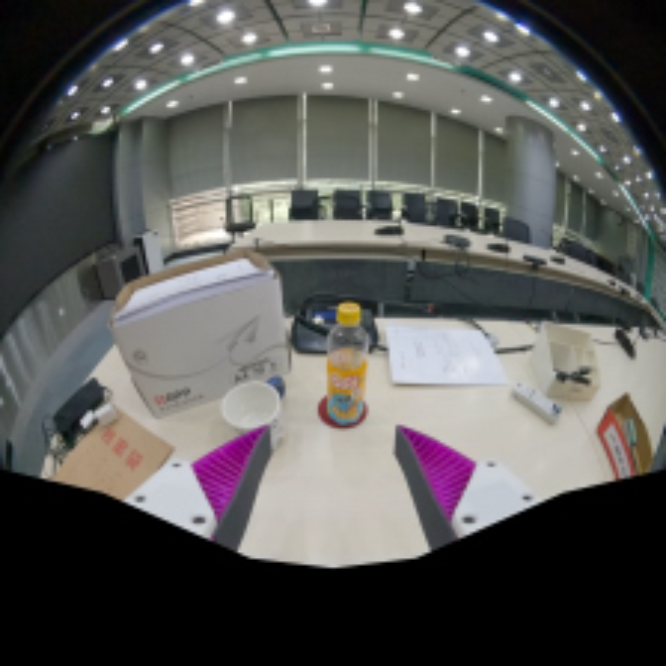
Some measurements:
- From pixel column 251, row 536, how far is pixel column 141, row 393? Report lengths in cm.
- About 31.2 cm, straight-line.
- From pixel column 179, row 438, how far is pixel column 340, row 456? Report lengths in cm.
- About 29.1 cm, straight-line.
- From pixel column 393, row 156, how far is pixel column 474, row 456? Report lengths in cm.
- About 548.7 cm, straight-line.
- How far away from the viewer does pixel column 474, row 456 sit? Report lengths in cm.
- Pixel column 474, row 456 sits about 35.8 cm away.
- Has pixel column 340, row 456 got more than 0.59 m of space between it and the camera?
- No.
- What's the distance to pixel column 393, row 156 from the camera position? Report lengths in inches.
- I'd estimate 166.9 in.
